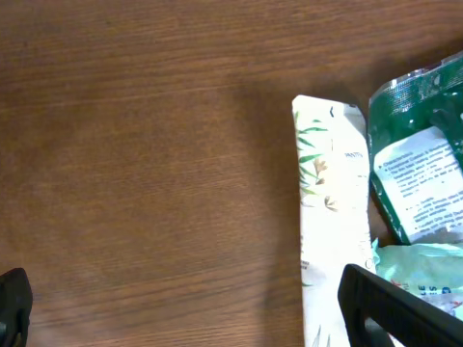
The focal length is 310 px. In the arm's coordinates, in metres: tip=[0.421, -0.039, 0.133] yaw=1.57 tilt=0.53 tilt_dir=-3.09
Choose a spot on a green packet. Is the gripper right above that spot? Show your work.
Green packet: at (431, 120)
Going straight down, the gripper lands at: (191, 233)
Offset right in the picture ≈ 0.173 m
Offset up in the picture ≈ 0.082 m
Picture right, in the arm's axes = (cos(yaw), sin(yaw)) = (cos(1.57), sin(1.57)) = (0.001, 1.000)
Picture up, in the arm's axes = (-sin(yaw), cos(yaw)) = (-1.000, 0.001)
Move = offset right × picture right + offset up × picture up = 0.173 × (0.001, 1.000) + 0.082 × (-1.000, 0.001) = (-0.082, 0.173) m
Target = tip + move = (0.421, -0.039) + (-0.082, 0.173) = (0.339, 0.134) m
Length of the move = √((-0.082)² + 0.173²) = 0.191 m
Lined up (within 0.02 m)? 0.191 ≥ 0.02, so no
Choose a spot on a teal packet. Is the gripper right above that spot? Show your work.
Teal packet: at (444, 273)
Going straight down, the gripper lands at: (191, 233)
Offset right in the picture ≈ 0.164 m
Offset up in the picture ≈ -0.022 m
Picture right, in the arm's axes = (cos(yaw), sin(yaw)) = (cos(1.57), sin(1.57)) = (0.001, 1.000)
Picture up, in the arm's axes = (-sin(yaw), cos(yaw)) = (-1.000, 0.001)
Move = offset right × picture right + offset up × picture up = 0.164 × (0.001, 1.000) + (-0.022) × (-1.000, 0.001) = (0.022, 0.164) m
Target = tip + move = (0.421, -0.039) + (0.022, 0.164) = (0.443, 0.125) m
Length of the move = √(0.022² + 0.164²) = 0.165 m
Lined up (within 0.02 m)? 0.165 ≥ 0.02, so no
